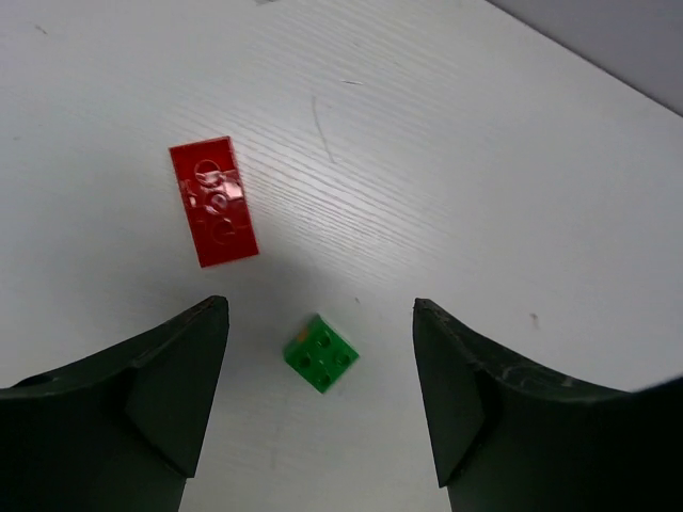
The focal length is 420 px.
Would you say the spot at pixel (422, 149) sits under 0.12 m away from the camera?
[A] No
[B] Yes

[A] No

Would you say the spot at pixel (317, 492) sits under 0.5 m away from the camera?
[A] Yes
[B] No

[A] Yes

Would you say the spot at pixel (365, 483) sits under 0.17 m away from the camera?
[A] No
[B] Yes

[A] No

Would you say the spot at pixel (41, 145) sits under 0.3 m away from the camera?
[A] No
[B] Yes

[B] Yes

